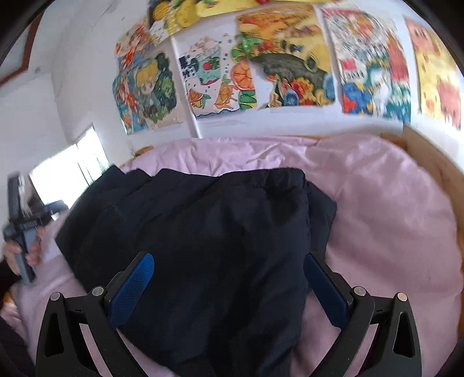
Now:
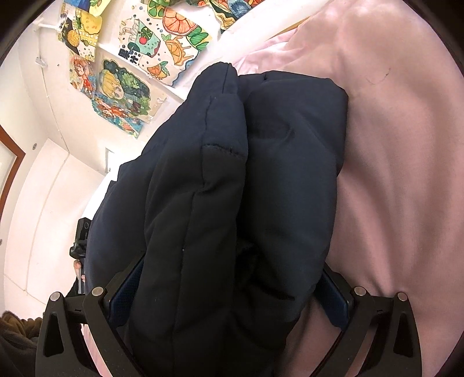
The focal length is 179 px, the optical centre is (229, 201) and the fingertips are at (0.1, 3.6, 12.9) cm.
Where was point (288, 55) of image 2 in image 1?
[310, 165]
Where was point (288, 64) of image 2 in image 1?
[309, 173]
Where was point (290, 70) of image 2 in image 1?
[312, 180]
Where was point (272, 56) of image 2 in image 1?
[299, 159]
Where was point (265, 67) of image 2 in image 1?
[291, 163]
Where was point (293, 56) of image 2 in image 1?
[313, 168]
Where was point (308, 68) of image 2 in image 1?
[322, 185]
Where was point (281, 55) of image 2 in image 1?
[305, 162]
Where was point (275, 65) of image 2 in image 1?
[299, 167]
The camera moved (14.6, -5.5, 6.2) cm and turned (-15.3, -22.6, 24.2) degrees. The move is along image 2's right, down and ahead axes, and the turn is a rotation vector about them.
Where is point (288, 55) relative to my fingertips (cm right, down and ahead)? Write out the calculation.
In image 1: (310, 165)
Lens distortion: noticeable, but triangulation still works here
With the camera's turn undone = (310, 165) rotated by (15.3, 22.6, -24.2) degrees = (391, 23)
Parallax in x = 391 − 288 = 103 px
Pixels from centre = 391 − 229 = 162 px
Depth = (focal length × move right − pixels from centre × move ahead) ÷ parallax = (179 × 14.6 − 162 × 6.2) ÷ 103 = (2613.4 − 1004.4) ÷ 103 = 1609 ÷ 103 = 15.6 cm
Right of the camera ≈ 7.3 cm
Down from the camera ≈ -18.0 cm
Offset = (right, down, depth) − fingertips = (7.3, -18.0, 15.6) − (0.1, 3.6, 12.9) = (7.2, -21.6, 2.7) cm
If I closed now, would that point be between the fingertips? no
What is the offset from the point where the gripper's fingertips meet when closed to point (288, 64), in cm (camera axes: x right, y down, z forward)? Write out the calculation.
In image 1: (309, 173)
Lens distortion: noticeable, but triangulation still works here
With the camera's turn undone = (309, 173) rotated by (15.3, 22.6, -24.2) degrees = (393, 36)
Parallax in x = 393 − 288 = 105 px
Pixels from centre = 393 − 229 = 164 px
Depth = (focal length × move right − pixels from centre × move ahead) ÷ parallax = (179 × 14.6 − 164 × 6.2) ÷ 105 = (2613.4 − 1016.8) ÷ 105 = 1596.6 ÷ 105 = 15.2 cm
Right of the camera ≈ 6.7 cm
Down from the camera ≈ -15.7 cm
Offset = (right, down, depth) − fingertips = (6.7, -15.7, 15.2) − (0.1, 3.6, 12.9) = (6.6, -19.3, 2.3) cm
If I closed now, would that point be between the fingertips? no
